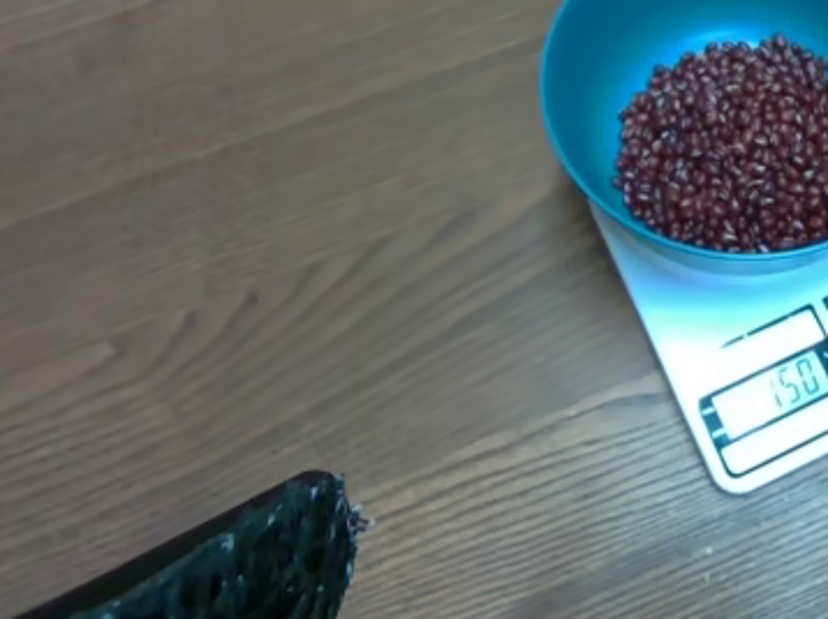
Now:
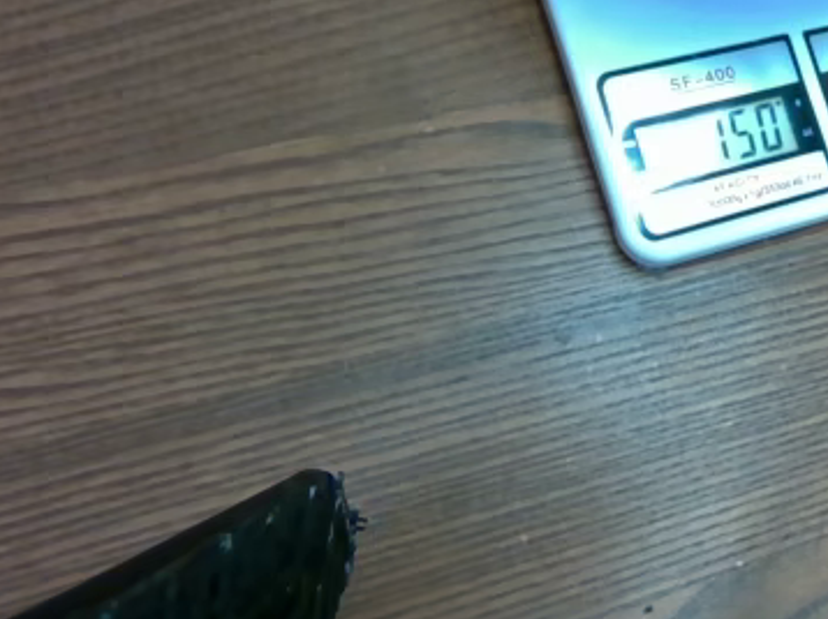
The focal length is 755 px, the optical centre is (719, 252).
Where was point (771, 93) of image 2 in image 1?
[805, 351]
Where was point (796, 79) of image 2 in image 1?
[822, 337]
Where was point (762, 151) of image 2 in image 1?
[805, 396]
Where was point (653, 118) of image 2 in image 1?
[723, 388]
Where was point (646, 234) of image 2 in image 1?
[730, 474]
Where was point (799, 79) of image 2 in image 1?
[824, 336]
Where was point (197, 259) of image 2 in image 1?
[440, 533]
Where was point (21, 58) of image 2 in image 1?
[320, 410]
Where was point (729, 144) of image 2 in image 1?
[780, 395]
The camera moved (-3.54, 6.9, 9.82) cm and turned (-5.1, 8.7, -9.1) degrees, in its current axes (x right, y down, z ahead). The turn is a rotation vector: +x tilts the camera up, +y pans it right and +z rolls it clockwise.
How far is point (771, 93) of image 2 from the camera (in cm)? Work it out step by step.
Same point in image 1: (805, 351)
Lens distortion: small
With the camera's turn undone = (805, 351) rotated by (5.1, -8.7, 9.1) degrees = (679, 286)
Shift in y = 286 - 93 = 193 px
Pixels from centre = 286 - 252 = 34 px
Depth = (focal length * move down - pixels from centre * move ahead) / shift = (755 * 6.9 - 34 * 9.82) / 193 = (5209.5 - 333.88) / 193 = 4875.62 / 193 = 25.3 cm
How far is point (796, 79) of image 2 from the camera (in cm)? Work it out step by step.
Same point in image 1: (822, 337)
Lens distortion: small
With the camera's turn undone = (822, 337) rotated by (5.1, -8.7, 9.1) degrees = (698, 275)
Shift in y = 275 - 79 = 196 px
Pixels from centre = 275 - 252 = 23 px
Depth = (focal length * move down - pixels from centre * move ahead) / shift = (755 * 6.9 - 23 * 9.82) / 196 = (5209.5 - 225.86) / 196 = 4983.64 / 196 = 25.4 cm
